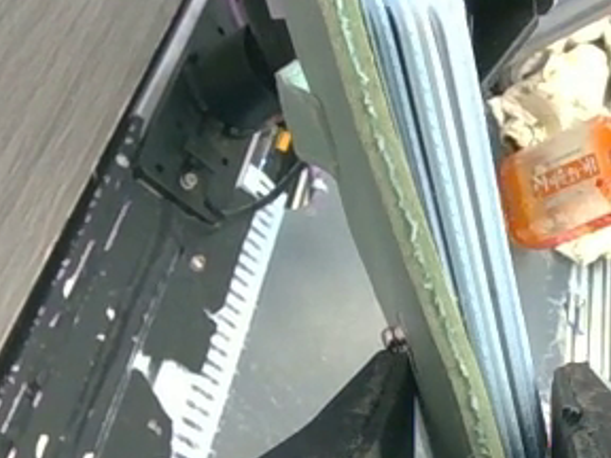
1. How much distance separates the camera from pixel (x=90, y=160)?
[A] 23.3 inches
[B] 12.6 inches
[A]
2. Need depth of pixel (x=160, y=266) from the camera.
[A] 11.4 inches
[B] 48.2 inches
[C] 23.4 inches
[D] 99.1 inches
[C]
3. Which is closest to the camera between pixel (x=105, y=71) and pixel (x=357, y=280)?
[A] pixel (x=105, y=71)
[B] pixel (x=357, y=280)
[A]
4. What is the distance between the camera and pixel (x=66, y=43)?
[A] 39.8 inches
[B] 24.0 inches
[B]
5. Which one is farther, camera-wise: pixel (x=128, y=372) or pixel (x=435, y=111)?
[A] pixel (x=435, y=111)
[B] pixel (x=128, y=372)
[B]
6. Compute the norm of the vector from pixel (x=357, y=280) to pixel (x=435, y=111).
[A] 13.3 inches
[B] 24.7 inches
[B]
